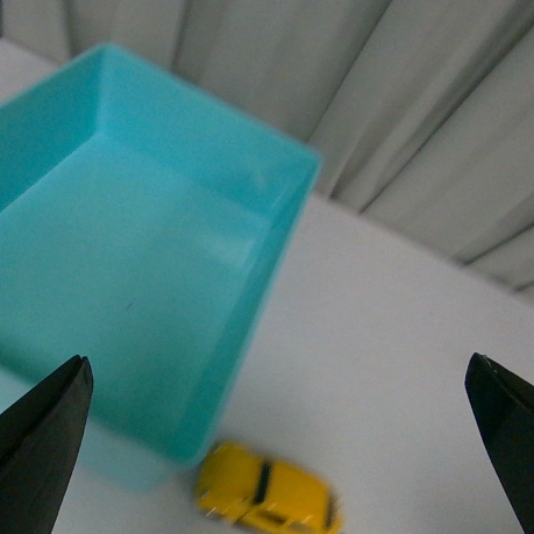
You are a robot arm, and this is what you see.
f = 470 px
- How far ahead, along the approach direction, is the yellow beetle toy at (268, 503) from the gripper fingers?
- Roughly 3.7in ahead of the tips.
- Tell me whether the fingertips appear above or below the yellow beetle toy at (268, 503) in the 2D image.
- The fingertips appear above the yellow beetle toy at (268, 503) in the 2D image.
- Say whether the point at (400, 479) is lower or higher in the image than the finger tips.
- In the image, the point at (400, 479) appears lower than the finger tips.
